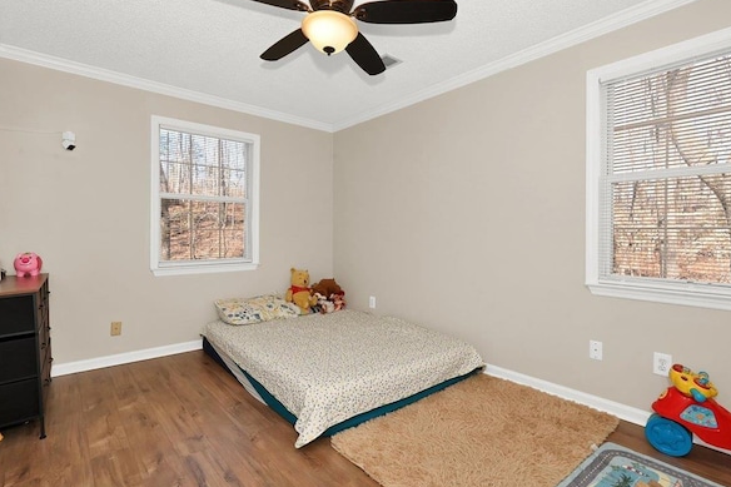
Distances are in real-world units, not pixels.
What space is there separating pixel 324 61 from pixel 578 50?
1.84 metres

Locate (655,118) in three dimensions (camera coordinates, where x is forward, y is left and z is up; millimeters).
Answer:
(2304, -1805, 782)

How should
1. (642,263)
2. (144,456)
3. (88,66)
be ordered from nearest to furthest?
(144,456), (642,263), (88,66)

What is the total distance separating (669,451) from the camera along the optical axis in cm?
201

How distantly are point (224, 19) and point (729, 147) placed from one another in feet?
10.1

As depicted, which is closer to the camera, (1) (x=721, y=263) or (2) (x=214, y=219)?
(1) (x=721, y=263)

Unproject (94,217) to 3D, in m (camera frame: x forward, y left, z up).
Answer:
(3.09, 2.32, 0.23)

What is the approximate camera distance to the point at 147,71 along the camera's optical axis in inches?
121

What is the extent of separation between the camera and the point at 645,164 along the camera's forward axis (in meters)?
2.35

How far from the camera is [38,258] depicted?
2647 millimetres

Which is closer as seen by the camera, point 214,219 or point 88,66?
point 88,66

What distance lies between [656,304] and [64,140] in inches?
172

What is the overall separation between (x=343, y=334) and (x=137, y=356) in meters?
1.90

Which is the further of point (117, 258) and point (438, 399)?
point (117, 258)

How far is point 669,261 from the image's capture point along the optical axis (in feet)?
7.50

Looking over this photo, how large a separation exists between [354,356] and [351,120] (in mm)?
2848

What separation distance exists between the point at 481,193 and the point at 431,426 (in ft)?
6.05

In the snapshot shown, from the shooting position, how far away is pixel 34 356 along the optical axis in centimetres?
208

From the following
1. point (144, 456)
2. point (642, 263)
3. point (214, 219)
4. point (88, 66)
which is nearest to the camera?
point (144, 456)

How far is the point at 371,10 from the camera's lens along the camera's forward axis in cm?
172

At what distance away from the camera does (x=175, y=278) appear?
139 inches

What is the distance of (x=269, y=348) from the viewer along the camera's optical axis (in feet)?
9.20

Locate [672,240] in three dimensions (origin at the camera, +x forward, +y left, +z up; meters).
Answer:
(2.27, -1.87, 0.02)
